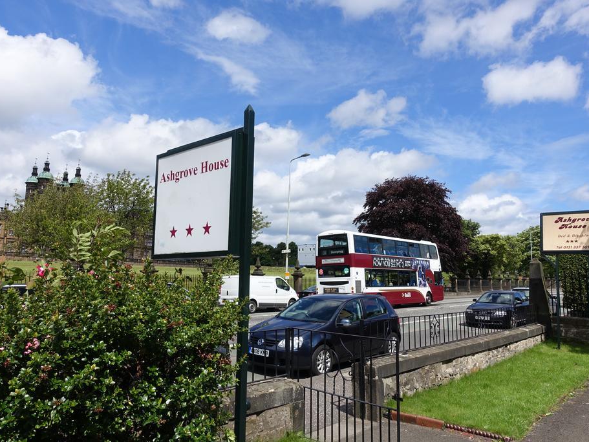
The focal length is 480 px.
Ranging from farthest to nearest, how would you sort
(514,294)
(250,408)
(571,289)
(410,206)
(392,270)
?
(410,206), (392,270), (514,294), (571,289), (250,408)

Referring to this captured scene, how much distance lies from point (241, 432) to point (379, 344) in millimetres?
7218

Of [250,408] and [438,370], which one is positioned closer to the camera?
[250,408]

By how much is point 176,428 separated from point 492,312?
12.0 metres

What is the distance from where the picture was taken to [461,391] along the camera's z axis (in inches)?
337

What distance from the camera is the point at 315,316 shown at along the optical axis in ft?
33.4

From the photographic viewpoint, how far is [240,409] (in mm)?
3418

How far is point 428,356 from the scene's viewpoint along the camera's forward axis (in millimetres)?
8540

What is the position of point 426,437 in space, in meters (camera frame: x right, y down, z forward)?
(1.75, 2.86, 6.37)

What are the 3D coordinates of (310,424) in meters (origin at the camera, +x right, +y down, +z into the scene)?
(0.19, 2.37, 5.56)

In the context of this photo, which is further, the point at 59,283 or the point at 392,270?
the point at 392,270

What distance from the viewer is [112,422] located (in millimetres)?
2661

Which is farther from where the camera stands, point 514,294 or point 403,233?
point 403,233

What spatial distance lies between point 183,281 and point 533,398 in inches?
289

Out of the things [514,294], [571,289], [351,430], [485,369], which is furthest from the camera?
[514,294]

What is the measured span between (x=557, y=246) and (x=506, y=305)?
5051 mm

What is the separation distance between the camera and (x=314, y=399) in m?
7.70

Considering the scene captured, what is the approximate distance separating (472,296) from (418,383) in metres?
45.7

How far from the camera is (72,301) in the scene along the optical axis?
2768 mm

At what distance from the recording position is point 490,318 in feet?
40.9

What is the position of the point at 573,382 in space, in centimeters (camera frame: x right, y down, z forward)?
(562, 326, 977)

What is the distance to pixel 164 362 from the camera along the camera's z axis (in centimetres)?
299

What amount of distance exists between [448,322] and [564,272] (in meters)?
7.95
